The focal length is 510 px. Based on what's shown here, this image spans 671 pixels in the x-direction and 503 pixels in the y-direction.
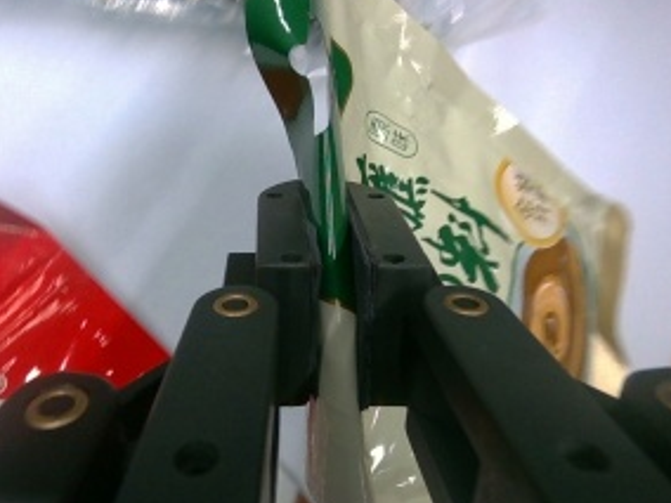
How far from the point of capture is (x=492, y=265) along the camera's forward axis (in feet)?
0.439

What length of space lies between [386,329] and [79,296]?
104 millimetres

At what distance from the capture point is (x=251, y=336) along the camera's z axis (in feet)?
0.232

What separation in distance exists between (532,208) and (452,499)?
9.9cm

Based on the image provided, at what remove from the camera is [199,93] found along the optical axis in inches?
7.09

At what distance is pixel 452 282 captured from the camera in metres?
0.123

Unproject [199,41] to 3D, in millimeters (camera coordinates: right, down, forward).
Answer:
(-51, -78, 186)

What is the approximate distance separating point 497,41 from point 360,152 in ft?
0.433

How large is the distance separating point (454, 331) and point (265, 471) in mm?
33

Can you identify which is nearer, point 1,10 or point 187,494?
point 187,494

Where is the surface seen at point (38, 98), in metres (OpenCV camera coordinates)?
(-0.102, -0.053, 0.167)

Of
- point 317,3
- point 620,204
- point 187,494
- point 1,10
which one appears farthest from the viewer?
point 620,204

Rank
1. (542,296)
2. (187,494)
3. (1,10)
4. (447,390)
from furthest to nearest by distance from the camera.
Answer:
1. (1,10)
2. (542,296)
3. (447,390)
4. (187,494)

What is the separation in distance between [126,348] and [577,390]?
0.125 m

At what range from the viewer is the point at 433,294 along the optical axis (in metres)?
0.081

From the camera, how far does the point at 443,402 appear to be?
0.074m

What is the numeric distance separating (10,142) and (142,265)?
6.2cm

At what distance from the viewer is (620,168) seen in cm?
20.9

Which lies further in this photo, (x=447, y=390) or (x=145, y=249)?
(x=145, y=249)

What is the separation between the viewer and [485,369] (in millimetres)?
66

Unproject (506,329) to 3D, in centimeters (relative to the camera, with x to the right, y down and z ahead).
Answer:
(2.4, 1.1, 7.5)

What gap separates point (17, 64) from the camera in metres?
0.169

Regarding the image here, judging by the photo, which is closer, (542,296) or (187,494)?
(187,494)
